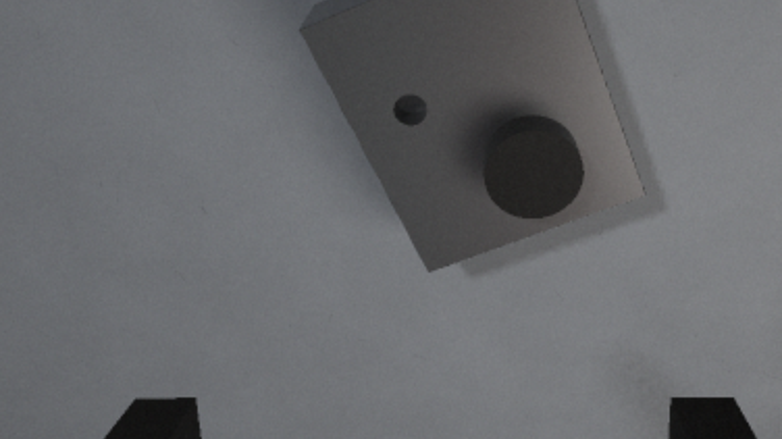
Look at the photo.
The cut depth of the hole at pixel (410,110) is 14 millimetres.
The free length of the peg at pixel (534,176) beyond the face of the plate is 16 millimetres.
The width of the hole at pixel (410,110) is 14 millimetres.
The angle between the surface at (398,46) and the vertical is 90 degrees.
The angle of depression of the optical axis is 58 degrees.
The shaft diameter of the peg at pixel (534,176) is 42 millimetres.
